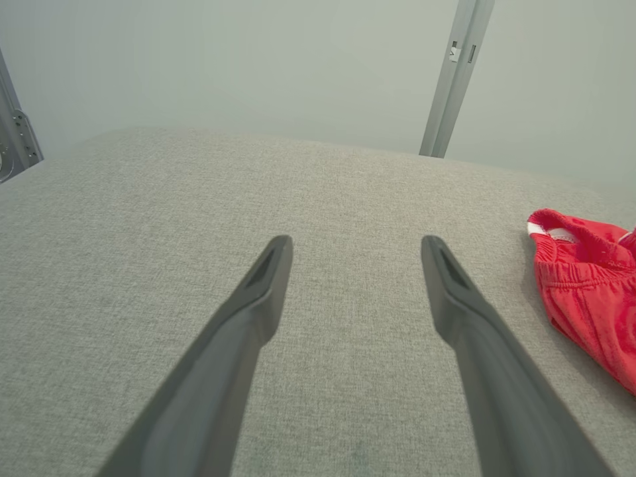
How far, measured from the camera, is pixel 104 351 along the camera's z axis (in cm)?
18.4

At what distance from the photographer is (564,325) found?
0.203m

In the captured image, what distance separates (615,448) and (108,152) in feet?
1.582

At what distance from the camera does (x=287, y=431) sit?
0.162m

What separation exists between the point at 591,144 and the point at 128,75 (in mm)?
980

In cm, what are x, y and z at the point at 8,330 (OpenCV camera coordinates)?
(-17.4, 5.2, 18.9)

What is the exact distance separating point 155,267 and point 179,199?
85 millimetres

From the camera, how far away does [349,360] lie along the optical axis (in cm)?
18.9

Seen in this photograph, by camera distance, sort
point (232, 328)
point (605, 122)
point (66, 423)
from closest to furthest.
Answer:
1. point (232, 328)
2. point (66, 423)
3. point (605, 122)

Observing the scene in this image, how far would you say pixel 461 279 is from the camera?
0.287ft

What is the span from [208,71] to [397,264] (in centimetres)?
55.1

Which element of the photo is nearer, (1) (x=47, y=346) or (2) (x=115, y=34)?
(1) (x=47, y=346)

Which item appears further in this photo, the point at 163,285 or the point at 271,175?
the point at 271,175

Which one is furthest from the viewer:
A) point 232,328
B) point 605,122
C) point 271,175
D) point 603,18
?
point 605,122

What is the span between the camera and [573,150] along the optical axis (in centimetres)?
67.3

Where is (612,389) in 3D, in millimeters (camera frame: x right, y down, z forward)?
(182, 94, 180)

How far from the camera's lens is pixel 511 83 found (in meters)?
0.596

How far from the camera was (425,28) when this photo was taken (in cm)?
53.3

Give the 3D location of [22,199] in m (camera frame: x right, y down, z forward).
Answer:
(-0.249, -0.033, 0.283)

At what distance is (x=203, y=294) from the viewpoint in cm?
21.6

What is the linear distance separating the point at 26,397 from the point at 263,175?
0.243m

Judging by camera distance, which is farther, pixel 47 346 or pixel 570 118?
pixel 570 118

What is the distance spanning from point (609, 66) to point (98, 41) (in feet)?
3.171
